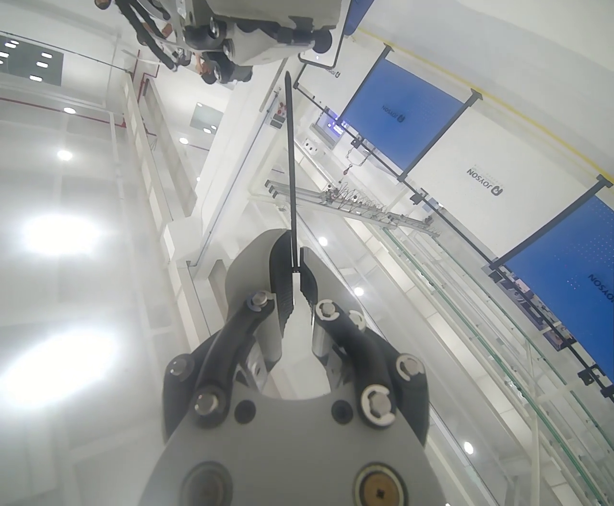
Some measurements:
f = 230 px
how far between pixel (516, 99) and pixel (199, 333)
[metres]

6.19m

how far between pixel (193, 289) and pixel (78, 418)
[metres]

3.07m

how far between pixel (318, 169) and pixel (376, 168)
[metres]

1.34m

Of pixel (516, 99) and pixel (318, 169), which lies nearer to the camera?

pixel (516, 99)

